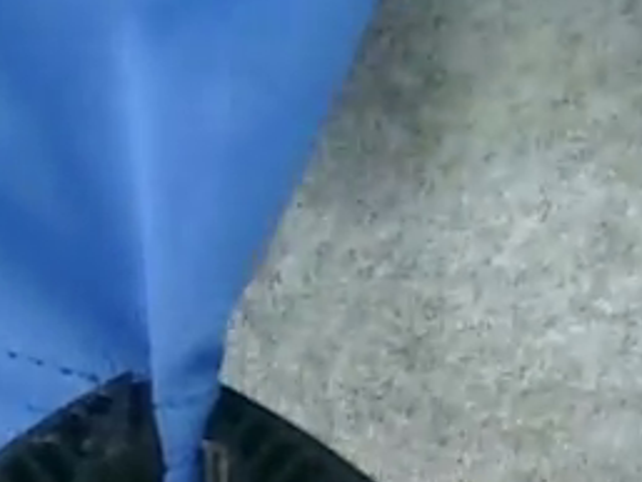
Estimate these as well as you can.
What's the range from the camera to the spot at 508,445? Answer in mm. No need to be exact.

189 mm

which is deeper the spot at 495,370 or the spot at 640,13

The spot at 495,370

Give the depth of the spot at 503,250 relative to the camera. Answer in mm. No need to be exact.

173 mm

